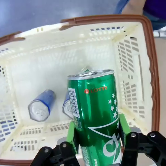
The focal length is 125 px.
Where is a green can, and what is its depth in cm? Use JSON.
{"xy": [95, 114], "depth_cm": 10.6}
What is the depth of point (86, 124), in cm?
10.9
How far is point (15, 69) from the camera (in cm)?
35.8
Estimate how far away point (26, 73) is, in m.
0.365
